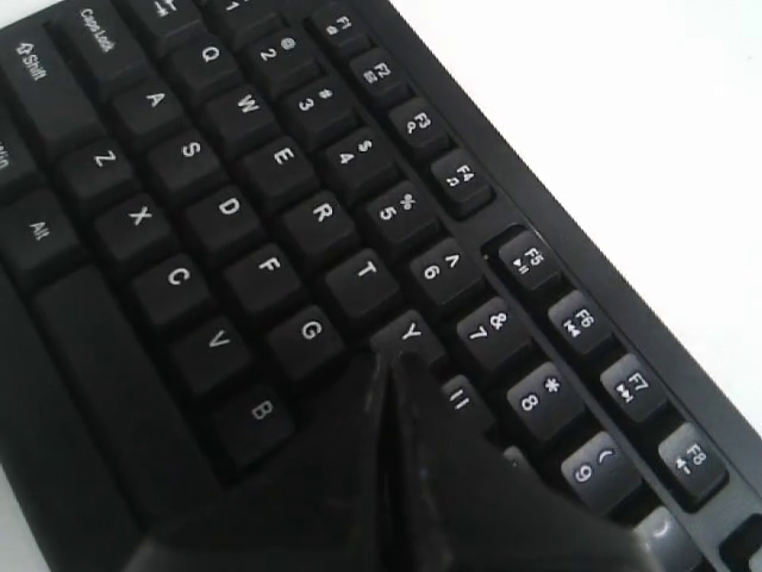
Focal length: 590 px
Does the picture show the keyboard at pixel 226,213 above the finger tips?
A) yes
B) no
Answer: A
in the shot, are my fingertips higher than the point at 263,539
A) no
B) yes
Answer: B
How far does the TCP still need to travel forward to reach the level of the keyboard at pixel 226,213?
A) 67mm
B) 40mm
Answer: B
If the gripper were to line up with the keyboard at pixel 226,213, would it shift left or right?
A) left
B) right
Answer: A
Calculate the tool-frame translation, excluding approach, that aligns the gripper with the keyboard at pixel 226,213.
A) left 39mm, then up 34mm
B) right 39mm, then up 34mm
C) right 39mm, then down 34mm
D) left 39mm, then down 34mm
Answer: A
